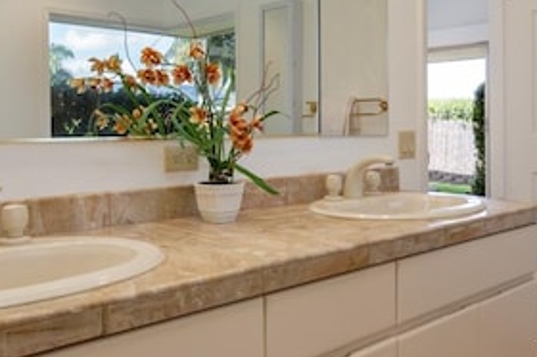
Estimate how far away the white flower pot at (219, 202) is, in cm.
145.1
